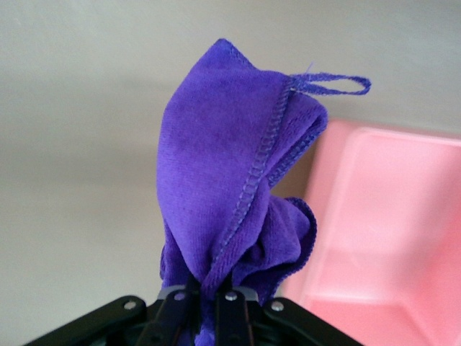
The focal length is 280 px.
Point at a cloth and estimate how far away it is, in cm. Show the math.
Pixel: (239, 122)
Endpoints: (204, 298), (275, 71)
Span in pixels = sqrt((275 - 204)**2 + (298 - 71)**2) = 238 px
Real span ~ 11.6 cm
Distance = focal length * real span / span in pixels = 280 * 11.6 / 238 = 13.6 cm
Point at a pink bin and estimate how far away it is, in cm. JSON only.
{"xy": [379, 277], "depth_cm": 45.3}
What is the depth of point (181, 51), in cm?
32.3
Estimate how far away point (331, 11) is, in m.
0.312
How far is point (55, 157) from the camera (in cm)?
36.7
